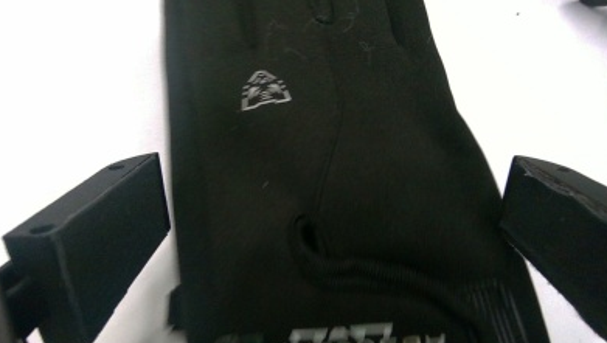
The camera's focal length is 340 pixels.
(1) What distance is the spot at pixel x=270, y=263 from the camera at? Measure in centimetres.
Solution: 7.5 cm
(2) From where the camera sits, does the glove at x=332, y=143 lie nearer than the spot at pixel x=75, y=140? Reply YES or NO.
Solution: YES
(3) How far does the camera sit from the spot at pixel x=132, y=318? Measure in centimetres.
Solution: 10.7 cm
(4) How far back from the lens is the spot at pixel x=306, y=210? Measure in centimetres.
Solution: 8.0 cm
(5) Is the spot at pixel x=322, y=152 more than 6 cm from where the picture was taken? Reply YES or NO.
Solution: YES
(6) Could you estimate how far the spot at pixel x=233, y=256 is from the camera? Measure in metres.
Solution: 0.076 m
